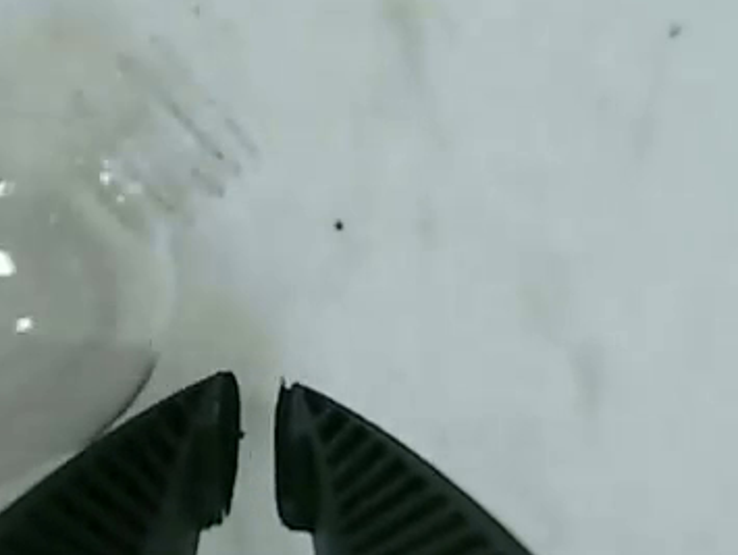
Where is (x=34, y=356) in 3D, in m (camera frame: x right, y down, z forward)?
(-0.048, 0.011, 0.131)

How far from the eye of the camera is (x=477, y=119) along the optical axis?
0.433 feet

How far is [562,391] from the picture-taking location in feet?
0.475

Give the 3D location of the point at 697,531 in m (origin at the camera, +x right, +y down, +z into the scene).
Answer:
(0.051, 0.040, 0.153)

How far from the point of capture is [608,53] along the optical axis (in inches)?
5.23

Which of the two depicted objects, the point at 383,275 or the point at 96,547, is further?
the point at 383,275

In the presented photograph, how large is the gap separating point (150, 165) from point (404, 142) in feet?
0.116

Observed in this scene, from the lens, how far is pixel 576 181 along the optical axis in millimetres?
137

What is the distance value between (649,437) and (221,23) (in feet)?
0.293

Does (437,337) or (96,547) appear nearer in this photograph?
(96,547)

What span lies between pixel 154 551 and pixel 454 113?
0.233 feet

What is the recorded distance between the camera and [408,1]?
0.127m

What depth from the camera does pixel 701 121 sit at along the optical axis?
13.7cm

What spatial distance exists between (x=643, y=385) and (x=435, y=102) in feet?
0.178

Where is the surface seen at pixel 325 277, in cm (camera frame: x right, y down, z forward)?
(-0.6, 0.0, 13.5)

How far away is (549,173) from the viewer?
0.136 meters

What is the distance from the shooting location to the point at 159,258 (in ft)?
0.428

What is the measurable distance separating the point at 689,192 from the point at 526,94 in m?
0.029

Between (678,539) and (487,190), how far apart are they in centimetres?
6.5

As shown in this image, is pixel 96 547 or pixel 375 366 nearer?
pixel 96 547

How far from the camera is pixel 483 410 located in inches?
5.65
